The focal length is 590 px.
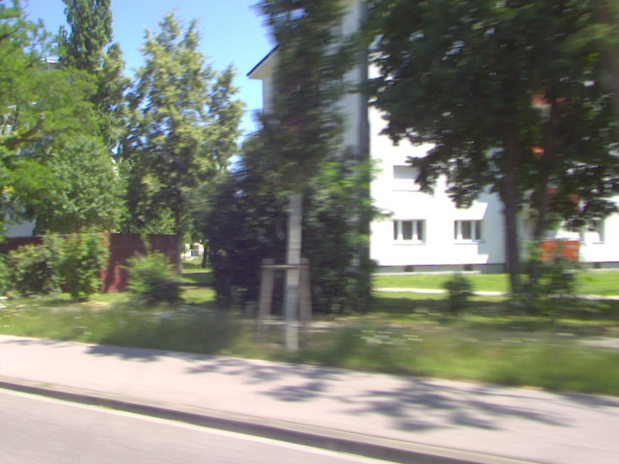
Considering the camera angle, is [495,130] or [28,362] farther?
[495,130]

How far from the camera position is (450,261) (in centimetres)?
3209

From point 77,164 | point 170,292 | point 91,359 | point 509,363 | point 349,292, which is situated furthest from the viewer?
point 77,164

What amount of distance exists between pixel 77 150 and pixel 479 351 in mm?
29072

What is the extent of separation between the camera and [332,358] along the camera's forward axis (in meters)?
7.59

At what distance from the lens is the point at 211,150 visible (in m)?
24.3

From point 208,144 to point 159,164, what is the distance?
2.13 metres

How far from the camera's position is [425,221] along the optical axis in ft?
104

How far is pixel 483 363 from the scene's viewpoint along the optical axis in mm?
7168

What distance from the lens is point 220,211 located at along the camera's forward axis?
14.1 metres

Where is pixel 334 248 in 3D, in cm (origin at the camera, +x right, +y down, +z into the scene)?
(50, 34, 1287)

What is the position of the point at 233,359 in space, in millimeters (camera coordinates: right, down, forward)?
(-1048, 1685, 7992)

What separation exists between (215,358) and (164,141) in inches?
617

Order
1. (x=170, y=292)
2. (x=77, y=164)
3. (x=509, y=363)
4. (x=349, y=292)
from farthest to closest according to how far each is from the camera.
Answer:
(x=77, y=164) > (x=170, y=292) > (x=349, y=292) > (x=509, y=363)

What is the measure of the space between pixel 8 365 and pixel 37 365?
41cm

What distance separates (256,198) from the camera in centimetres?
1286

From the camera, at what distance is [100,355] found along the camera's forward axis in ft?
26.9

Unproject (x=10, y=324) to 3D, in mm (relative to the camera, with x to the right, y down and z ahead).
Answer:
(-5811, 1726, 10826)

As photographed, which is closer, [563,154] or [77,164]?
[563,154]

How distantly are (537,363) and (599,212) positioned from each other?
12625 millimetres

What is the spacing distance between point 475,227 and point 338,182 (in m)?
21.7

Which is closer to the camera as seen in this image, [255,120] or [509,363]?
[509,363]

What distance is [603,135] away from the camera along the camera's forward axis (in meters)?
15.0
